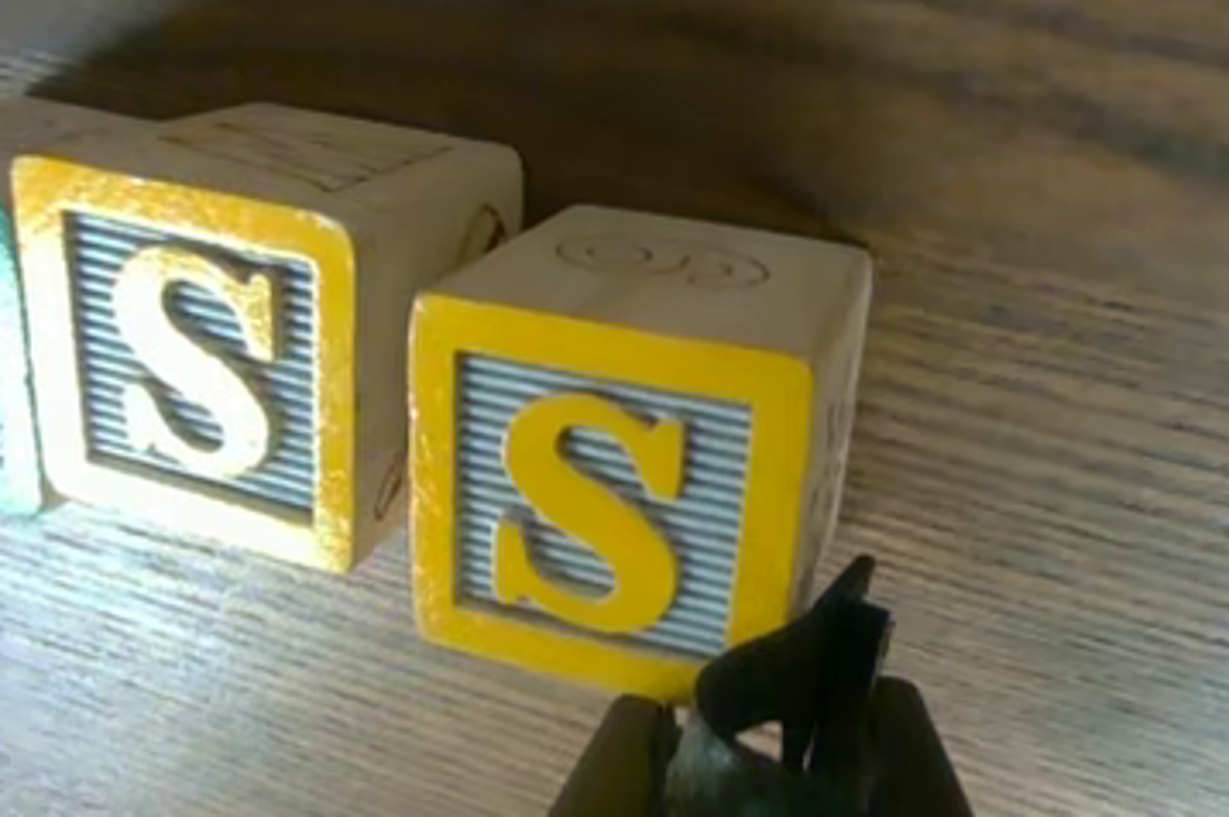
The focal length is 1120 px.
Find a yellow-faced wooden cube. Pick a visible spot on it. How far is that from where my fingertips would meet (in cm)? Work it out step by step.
Where the fingertips would meet: at (691, 755), depth ≈ 9.5 cm
Yellow-faced wooden cube: at (640, 348), depth ≈ 7.8 cm
Ahead = object depth - fingertip depth = 7.8 - 9.5 = -1.7 cm
Right of the fingertips ≈ -0.4 cm
Down from the fingertips ≈ -3.5 cm
Distance = √(ahead² + right² + down²) = √((-1.7)² + (-0.4)² + (-3.5)²) = 3.9 cm
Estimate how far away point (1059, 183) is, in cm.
9.7
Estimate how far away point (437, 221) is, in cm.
9.3
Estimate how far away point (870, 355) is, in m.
0.11
